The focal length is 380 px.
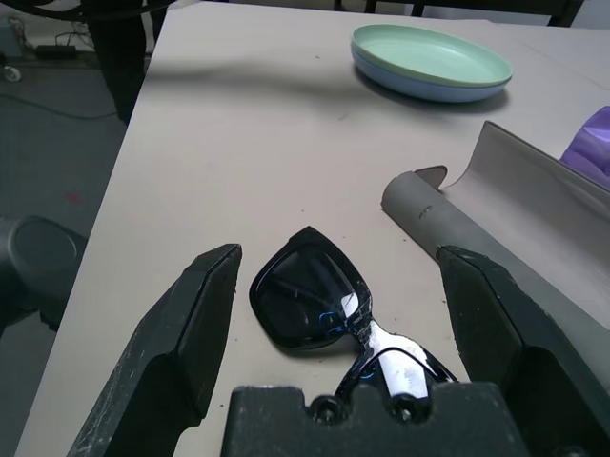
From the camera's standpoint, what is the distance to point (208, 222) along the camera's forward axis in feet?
0.731

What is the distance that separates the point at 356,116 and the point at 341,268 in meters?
0.211

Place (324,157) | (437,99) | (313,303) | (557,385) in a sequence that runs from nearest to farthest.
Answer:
(557,385)
(313,303)
(324,157)
(437,99)

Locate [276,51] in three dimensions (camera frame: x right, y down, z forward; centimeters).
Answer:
(-3.3, -21.1, 45.5)

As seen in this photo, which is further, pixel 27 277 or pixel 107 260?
pixel 27 277

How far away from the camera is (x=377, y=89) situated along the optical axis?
0.404 m

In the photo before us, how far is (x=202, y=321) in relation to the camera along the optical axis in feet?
0.293

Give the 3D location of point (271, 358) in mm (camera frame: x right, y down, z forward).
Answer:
(-14, 59, 165)

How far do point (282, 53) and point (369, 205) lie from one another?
11.23 inches

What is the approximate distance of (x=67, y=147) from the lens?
1.441 metres

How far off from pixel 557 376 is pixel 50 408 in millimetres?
162

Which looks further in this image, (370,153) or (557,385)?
(370,153)

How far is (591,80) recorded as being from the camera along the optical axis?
520 mm

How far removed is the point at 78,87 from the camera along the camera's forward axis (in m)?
1.814

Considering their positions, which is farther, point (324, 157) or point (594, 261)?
point (324, 157)

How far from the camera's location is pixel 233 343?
16.8 centimetres

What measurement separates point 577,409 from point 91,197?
1.415 m

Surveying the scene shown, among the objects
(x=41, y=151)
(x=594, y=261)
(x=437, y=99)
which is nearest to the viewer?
(x=594, y=261)

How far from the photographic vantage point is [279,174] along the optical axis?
0.880 ft

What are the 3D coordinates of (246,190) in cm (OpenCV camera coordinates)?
(-3.8, -2.3, 24.9)

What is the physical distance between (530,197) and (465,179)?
1.96 inches

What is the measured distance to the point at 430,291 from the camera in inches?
8.04

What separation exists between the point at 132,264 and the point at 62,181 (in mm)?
1345
